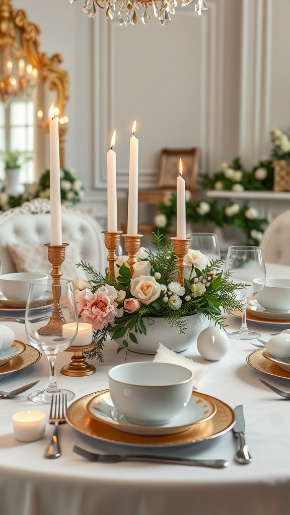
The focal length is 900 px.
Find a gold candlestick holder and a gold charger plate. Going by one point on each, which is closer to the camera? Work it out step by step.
Gold candlestick holder: pixel (56, 288), depth ≈ 177.1 cm
Gold charger plate: pixel (151, 441), depth ≈ 157.8 cm
Compare the depths: 157.8 < 177.1
Closer: gold charger plate
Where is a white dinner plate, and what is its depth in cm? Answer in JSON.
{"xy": [175, 425], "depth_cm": 160.9}
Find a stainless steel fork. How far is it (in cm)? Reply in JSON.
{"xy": [150, 459], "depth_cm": 153.3}
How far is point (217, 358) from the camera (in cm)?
206.6
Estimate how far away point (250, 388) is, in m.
1.889
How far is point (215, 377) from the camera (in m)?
1.955
